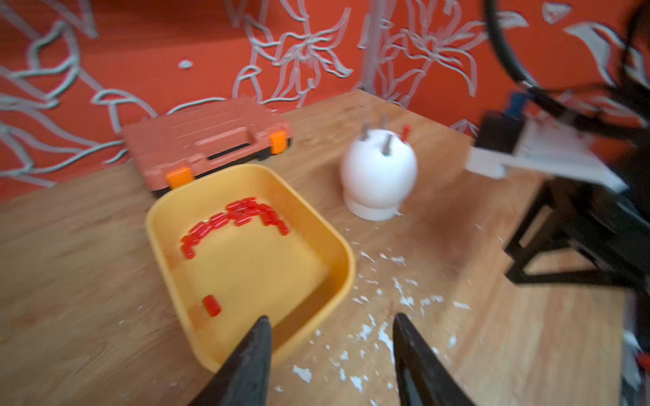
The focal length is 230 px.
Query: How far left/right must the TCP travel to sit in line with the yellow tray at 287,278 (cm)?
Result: 5.3 cm to the left.
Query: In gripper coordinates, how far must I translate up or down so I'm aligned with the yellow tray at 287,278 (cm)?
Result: 13.3 cm down.
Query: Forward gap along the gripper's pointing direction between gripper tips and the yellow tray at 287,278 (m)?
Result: 0.156 m.
